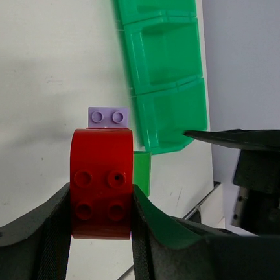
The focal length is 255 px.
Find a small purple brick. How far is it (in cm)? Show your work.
Pixel: (110, 116)
Edge pixels: (88, 117), (128, 117)
Apparent span = 128 - 88 = 40 px
True span: about 3.1 cm
Depth = focal length * true span / apparent span = 255 * 3.1 / 40 = 19.8 cm
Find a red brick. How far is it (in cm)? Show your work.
Pixel: (101, 195)
Edge pixels: (101, 128), (101, 238)
Apparent span = 238 - 128 = 110 px
True span: about 5.9 cm
Depth = focal length * true span / apparent span = 255 * 5.9 / 110 = 13.7 cm
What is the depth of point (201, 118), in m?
0.580
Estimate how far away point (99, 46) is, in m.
0.430
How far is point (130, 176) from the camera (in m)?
0.129
